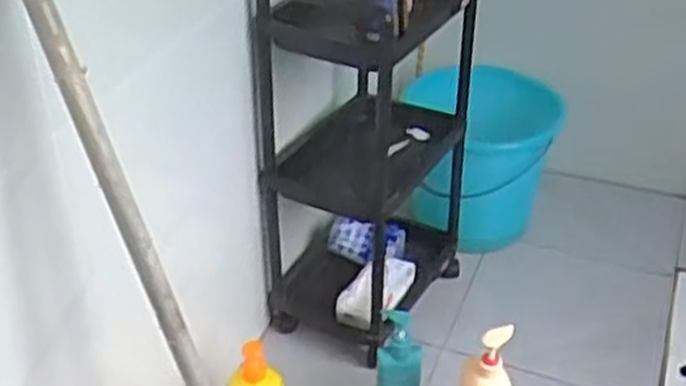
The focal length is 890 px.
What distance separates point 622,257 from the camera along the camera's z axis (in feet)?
5.63

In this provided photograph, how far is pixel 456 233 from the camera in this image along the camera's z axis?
5.384ft

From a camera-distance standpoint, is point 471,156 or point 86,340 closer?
point 86,340

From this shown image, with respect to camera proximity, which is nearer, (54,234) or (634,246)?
(54,234)

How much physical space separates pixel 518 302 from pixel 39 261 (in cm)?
90.1

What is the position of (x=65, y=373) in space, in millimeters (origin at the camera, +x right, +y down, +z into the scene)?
(-343, 224, 1109)

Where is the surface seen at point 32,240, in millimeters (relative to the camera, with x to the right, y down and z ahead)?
(-348, 53, 1006)

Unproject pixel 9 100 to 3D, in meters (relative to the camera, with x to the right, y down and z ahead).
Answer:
(-0.335, -0.093, 0.908)

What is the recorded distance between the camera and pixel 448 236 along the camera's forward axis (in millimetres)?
1640

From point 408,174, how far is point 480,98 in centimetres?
19.2

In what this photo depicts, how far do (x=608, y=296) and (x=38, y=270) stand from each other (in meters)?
1.07

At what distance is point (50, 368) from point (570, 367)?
0.87m

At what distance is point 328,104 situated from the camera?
1560 mm

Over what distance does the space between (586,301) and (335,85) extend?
2.022 ft

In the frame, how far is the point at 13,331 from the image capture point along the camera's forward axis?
1.04 metres

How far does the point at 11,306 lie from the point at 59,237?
0.10 metres

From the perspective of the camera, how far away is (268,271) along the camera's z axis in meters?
1.56

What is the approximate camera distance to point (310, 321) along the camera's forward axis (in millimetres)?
1525

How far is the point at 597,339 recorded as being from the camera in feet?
5.18

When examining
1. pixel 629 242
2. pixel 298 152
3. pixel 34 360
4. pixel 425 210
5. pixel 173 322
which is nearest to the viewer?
pixel 173 322

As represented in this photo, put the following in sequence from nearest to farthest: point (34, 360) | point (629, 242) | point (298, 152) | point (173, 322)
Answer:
point (173, 322) → point (34, 360) → point (298, 152) → point (629, 242)

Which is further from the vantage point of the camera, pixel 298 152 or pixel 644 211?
pixel 644 211

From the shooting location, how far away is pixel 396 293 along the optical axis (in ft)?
5.03
